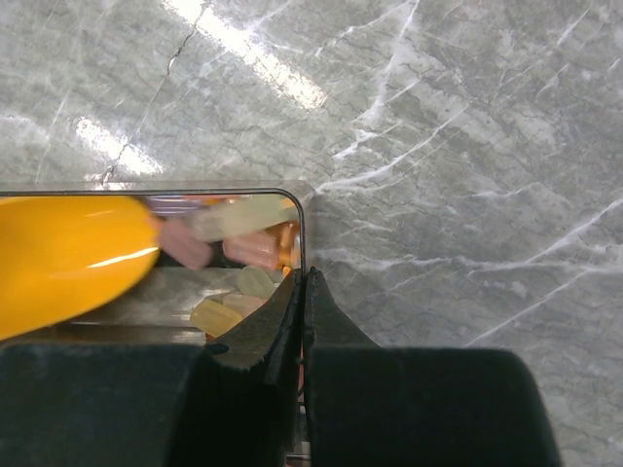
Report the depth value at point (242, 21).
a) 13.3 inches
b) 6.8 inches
b)
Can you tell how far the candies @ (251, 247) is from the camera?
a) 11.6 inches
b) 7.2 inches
b)
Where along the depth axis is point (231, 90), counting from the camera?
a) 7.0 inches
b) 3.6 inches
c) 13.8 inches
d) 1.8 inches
a)
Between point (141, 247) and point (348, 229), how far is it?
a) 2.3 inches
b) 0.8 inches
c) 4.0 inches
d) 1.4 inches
c)
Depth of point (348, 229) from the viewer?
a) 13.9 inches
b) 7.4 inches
b)
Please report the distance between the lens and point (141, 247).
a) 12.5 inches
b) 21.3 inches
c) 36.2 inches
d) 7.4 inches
d)
